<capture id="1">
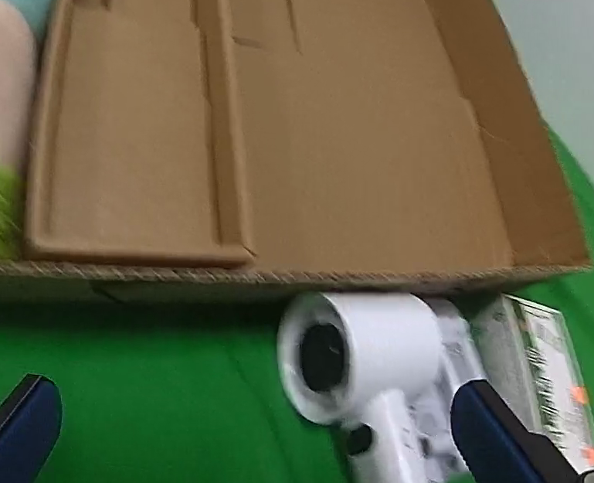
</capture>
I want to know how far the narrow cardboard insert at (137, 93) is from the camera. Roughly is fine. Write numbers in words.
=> Nineteen centimetres
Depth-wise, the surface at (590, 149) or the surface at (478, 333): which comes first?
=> The surface at (478, 333)
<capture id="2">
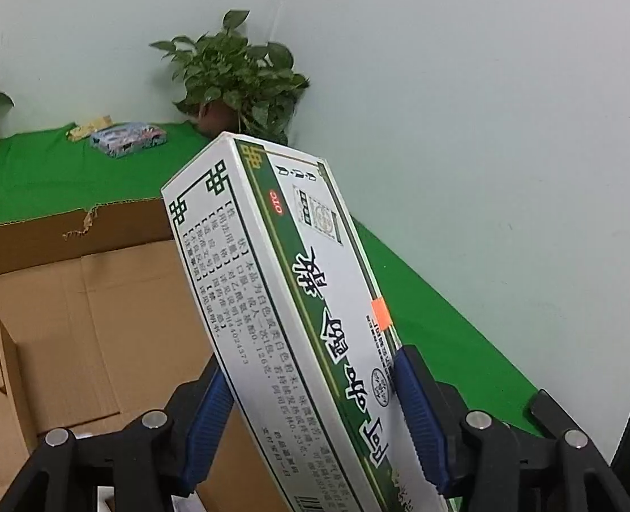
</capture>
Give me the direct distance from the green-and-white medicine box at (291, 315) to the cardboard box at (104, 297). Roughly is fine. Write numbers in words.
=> Twenty-nine centimetres
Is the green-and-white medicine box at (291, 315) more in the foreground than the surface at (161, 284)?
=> Yes
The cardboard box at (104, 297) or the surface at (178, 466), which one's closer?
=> The surface at (178, 466)
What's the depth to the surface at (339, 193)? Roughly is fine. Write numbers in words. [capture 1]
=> Twenty-eight centimetres
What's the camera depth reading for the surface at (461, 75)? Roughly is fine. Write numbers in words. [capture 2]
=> Fifty-three centimetres
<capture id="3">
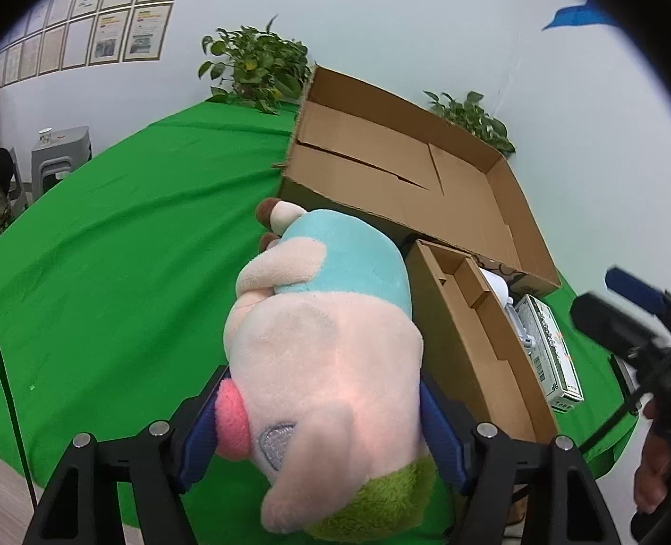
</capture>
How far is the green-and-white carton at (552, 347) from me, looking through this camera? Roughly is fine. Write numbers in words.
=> Twenty-eight centimetres
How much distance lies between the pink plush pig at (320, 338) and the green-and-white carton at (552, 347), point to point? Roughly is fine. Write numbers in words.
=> Thirty-four centimetres
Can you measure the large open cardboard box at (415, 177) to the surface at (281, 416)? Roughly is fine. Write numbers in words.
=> Forty-four centimetres
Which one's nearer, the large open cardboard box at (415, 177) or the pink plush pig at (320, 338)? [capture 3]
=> The pink plush pig
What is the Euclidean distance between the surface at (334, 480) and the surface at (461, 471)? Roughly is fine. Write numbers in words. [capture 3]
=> Four centimetres
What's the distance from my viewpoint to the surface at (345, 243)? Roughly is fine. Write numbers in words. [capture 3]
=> Twelve centimetres
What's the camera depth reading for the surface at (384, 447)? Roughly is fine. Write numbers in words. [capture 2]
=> Nine centimetres
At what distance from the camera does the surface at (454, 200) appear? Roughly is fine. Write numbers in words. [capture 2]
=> Sixty centimetres
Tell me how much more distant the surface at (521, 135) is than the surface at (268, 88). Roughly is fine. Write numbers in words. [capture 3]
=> Thirteen centimetres
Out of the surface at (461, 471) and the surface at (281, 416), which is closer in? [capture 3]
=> The surface at (461, 471)
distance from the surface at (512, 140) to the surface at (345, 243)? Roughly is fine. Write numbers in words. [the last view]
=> One hundred twenty-nine centimetres
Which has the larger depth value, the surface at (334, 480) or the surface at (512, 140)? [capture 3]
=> The surface at (512, 140)
